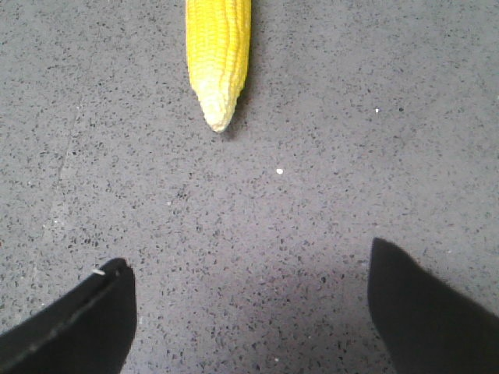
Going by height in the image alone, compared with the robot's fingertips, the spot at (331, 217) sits higher.
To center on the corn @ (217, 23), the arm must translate left.
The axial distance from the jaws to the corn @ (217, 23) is 18.6 centimetres.
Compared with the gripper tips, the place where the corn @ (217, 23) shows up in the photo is higher.
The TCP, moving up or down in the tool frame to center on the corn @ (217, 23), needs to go 7.7 centimetres up.
